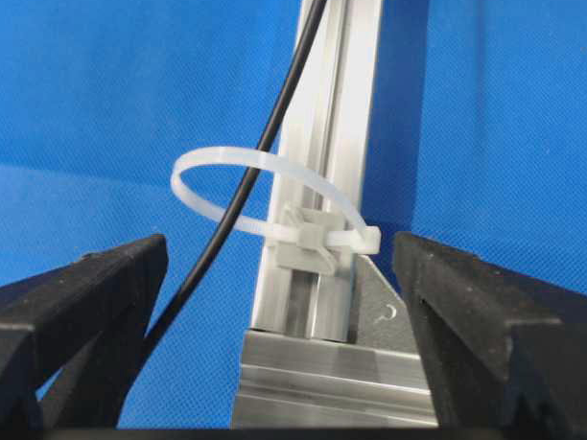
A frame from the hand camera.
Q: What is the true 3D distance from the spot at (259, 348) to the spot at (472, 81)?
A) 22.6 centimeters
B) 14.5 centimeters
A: B
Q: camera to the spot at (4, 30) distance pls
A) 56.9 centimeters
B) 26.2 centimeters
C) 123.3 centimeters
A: B
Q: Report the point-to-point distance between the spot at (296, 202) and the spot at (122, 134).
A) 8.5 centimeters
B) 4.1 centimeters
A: A
